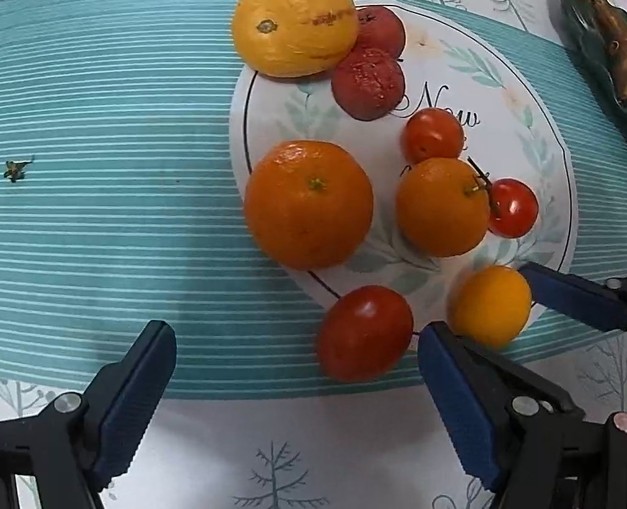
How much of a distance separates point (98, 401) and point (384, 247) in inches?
4.75

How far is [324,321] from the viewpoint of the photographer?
0.13 meters

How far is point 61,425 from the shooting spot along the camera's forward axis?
0.06m

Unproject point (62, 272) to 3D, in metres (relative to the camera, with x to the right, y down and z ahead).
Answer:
(-0.099, 0.009, 0.127)

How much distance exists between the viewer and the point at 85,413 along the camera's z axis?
0.07 metres

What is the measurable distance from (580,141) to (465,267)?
0.481ft

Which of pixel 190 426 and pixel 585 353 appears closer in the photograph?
pixel 190 426

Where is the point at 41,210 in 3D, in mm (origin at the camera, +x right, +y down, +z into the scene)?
(-114, -17, 130)

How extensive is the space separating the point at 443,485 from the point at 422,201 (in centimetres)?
12.2

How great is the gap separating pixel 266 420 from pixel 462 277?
0.10 m

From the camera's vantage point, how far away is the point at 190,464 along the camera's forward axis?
0.401ft

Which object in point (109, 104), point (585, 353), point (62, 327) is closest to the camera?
point (62, 327)

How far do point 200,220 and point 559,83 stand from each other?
0.864ft

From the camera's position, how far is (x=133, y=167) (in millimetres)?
143

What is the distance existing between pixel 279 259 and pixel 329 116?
79mm

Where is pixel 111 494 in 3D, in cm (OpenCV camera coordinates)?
(-7.6, 9.6, 11.2)

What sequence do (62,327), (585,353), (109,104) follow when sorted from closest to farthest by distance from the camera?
(62,327) < (109,104) < (585,353)

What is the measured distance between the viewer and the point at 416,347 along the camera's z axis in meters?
0.15

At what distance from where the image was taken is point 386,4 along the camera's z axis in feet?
0.65

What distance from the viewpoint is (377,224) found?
0.522ft

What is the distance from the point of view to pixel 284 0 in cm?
12.2

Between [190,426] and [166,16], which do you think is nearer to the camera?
[190,426]
